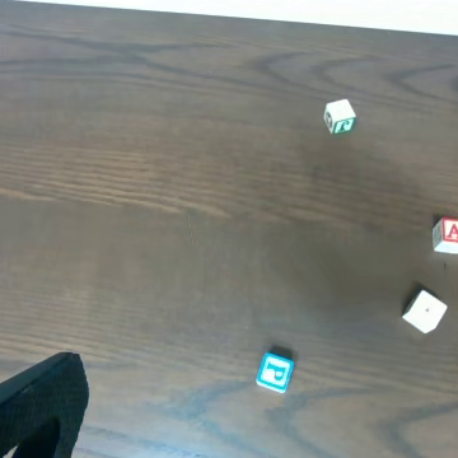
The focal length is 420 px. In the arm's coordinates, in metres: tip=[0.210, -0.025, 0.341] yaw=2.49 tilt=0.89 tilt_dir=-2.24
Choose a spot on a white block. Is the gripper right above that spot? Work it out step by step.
White block: at (425, 311)
Where the gripper would land: (258, 411)
Gap right in the image ≈ 0.171 m
Gap up in the image ≈ 0.098 m
Image right, in the arm's axes = (cos(yaw), sin(yaw)) = (cos(2.49), sin(2.49)) = (-0.795, 0.606)
Image up, in the arm's axes = (-sin(yaw), cos(yaw)) = (-0.606, -0.795)
Move = gap right * image right + gap up * image up = 0.171 * (-0.795, 0.606) + 0.098 * (-0.606, -0.795) = (-0.195, 0.026) m
Goal = tip + move = (0.210, -0.025) + (-0.195, 0.026) = (0.015, 0.001) m
Length of the move = sqrt((-0.195)^2 + 0.026^2) = 0.197 m
Lined up (within 0.02 m)? 0.197 >= 0.02, so no
